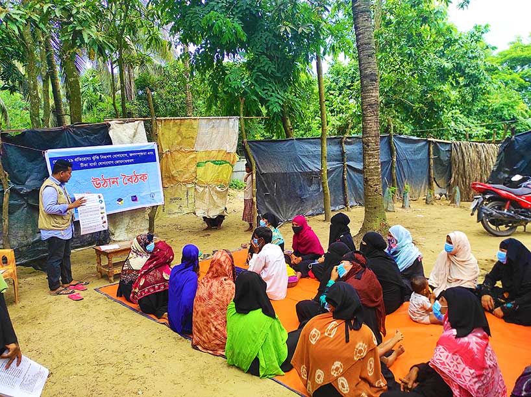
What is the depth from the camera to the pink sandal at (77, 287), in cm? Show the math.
Opposite edges: (68, 287), (86, 287)
Actual size across the view ≈ 23.9 cm
Size in the image = 86 − 68 = 18 px
Focal length ≈ 400 px
Distance = focal length × actual size / size in the image = 400 × 23.9 / 18 = 531.1 cm
